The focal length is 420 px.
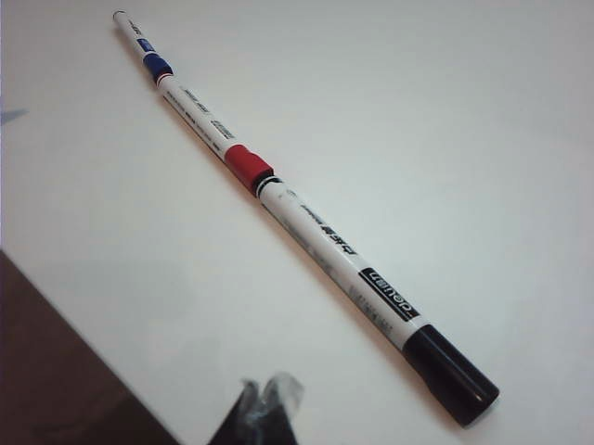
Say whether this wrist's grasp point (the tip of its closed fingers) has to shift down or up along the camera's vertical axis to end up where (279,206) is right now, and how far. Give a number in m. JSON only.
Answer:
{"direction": "up", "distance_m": 0.045}

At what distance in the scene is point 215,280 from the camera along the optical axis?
0.652ft

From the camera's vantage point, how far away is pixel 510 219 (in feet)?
0.645

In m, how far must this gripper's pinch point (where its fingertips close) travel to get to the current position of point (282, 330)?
0.082

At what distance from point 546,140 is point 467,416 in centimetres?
15.7

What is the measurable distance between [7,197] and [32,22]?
30.1 centimetres

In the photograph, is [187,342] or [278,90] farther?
[278,90]

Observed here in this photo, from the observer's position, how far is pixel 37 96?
0.344 meters

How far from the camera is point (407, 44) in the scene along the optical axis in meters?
0.308

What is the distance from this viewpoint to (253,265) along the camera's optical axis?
0.201 m

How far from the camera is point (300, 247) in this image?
0.667 ft

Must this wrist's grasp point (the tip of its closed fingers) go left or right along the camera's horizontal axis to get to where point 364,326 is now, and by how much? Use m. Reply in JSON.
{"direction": "right", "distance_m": 0.034}

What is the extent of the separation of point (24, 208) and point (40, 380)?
0.121m

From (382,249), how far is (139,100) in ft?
0.729

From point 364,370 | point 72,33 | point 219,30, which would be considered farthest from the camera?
point 72,33

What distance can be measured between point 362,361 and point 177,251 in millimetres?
107

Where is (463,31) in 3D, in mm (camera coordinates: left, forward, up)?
(-117, 309, 139)

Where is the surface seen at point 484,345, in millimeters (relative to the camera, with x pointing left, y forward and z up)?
(-69, 161, -47)

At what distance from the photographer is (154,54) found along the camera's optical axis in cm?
33.3

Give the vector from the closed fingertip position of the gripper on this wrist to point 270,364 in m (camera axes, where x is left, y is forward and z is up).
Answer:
(0.004, 0.072, -0.020)

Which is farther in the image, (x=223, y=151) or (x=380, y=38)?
(x=380, y=38)

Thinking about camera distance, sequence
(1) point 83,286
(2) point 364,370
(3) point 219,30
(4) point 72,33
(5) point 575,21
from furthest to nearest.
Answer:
(4) point 72,33 → (3) point 219,30 → (5) point 575,21 → (1) point 83,286 → (2) point 364,370

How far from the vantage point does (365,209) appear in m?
0.214

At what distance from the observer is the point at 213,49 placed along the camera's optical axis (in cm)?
35.0

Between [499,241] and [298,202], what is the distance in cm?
9.4

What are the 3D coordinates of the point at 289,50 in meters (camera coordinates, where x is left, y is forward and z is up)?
(0.010, 0.330, 0.133)

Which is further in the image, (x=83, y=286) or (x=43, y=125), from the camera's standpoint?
(x=43, y=125)
